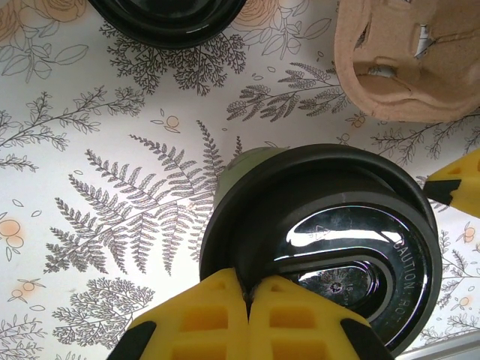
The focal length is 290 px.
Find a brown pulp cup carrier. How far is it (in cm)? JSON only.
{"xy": [433, 86], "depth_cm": 19.3}
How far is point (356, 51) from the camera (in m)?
0.192
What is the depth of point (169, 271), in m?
0.212
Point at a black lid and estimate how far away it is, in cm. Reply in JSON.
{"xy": [331, 217], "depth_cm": 8.7}
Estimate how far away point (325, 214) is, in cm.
8.6
